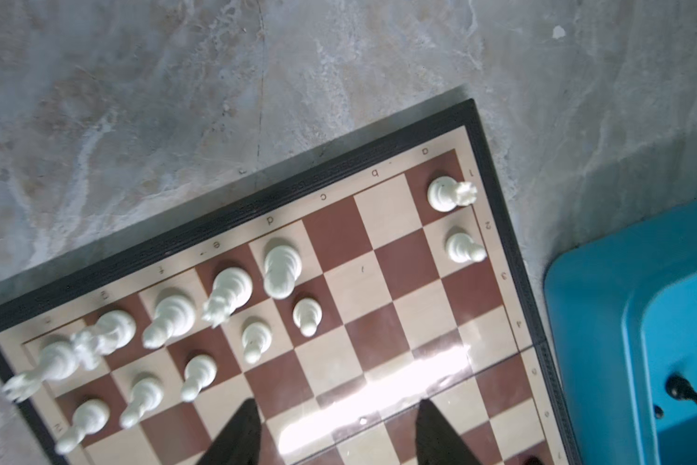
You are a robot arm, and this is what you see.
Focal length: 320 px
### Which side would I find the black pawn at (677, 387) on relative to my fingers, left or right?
right

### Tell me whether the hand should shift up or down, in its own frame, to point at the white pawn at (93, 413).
down

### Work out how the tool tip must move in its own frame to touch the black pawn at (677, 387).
24.5 centimeters right, 10.4 centimeters down, 9.0 centimeters forward

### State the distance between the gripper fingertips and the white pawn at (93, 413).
15.0 centimeters

